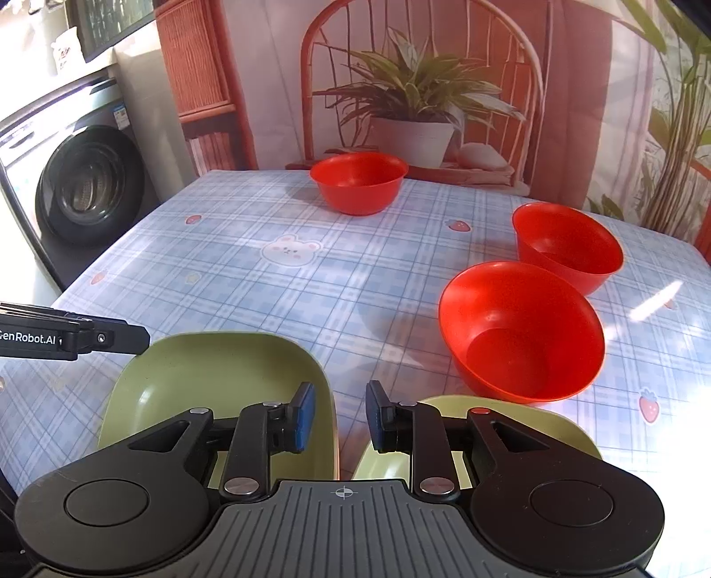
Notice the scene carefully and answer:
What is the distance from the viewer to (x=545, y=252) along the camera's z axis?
296mm

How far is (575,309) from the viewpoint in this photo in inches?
7.65

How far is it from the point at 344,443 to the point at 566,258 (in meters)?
0.284

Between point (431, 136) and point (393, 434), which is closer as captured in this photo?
point (393, 434)

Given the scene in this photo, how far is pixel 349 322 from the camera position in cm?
27.0

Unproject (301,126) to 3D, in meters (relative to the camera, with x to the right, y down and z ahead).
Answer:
(-0.072, -0.347, 0.560)

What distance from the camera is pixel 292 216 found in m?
0.400

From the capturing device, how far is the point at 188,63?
19.43 inches

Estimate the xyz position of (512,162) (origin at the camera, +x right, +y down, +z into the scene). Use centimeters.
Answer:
(29.5, -25.3, 47.5)

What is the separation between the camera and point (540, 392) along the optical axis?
0.197m

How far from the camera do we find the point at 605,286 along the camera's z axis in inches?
10.30

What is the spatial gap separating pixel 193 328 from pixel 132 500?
258 mm

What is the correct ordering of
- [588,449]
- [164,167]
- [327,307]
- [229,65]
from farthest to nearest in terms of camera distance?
[164,167], [229,65], [327,307], [588,449]

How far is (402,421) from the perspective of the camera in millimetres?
95

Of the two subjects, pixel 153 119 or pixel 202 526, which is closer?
pixel 202 526

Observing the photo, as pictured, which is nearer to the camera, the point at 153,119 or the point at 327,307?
the point at 327,307

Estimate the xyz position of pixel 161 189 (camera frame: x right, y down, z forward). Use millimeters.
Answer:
(-817, -552, 1299)

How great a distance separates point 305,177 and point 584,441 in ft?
1.622

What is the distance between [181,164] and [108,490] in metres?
1.431

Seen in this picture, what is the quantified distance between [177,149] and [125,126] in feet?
0.925

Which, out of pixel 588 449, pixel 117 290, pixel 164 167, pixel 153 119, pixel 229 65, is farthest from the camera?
pixel 164 167

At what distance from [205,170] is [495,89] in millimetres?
634

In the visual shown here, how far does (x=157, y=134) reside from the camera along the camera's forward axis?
1082 millimetres
